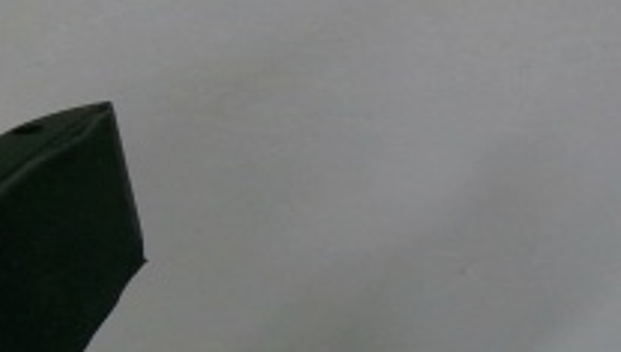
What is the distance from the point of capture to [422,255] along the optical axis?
0.162 m

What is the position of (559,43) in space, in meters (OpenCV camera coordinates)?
(0.075, -0.040, 0.188)

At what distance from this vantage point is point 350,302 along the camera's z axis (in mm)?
159

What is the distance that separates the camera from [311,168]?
0.573 feet

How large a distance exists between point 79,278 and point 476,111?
0.411 ft

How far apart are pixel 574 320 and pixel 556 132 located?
5.4cm

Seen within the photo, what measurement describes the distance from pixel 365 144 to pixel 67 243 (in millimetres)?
107

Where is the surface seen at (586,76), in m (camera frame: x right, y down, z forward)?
(0.082, -0.030, 0.182)

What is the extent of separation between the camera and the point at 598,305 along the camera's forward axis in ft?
0.504

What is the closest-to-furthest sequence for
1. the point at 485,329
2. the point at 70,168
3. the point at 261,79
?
the point at 70,168, the point at 485,329, the point at 261,79

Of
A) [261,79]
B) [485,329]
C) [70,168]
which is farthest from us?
[261,79]

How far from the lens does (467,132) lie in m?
0.176

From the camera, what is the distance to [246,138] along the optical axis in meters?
0.180

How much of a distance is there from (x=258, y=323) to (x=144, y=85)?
2.95 inches

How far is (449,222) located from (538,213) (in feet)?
0.080

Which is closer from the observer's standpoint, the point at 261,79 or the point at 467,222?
the point at 467,222

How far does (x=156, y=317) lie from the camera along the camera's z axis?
0.161m

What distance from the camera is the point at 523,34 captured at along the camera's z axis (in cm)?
19.0

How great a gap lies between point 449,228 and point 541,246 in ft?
0.081

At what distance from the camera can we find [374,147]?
0.578 feet

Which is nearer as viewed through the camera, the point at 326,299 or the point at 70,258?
the point at 70,258

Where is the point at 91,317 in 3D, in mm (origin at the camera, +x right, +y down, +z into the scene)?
(-26, 18, 85)

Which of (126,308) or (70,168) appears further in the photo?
(126,308)
